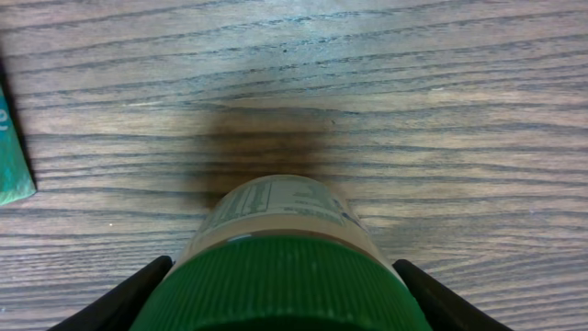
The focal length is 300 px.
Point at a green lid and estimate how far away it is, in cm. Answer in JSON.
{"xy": [292, 281], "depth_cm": 5.6}
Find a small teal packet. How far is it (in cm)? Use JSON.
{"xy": [16, 187], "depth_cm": 11.0}
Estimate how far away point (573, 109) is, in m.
0.121
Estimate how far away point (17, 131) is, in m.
0.115
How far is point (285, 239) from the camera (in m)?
0.066
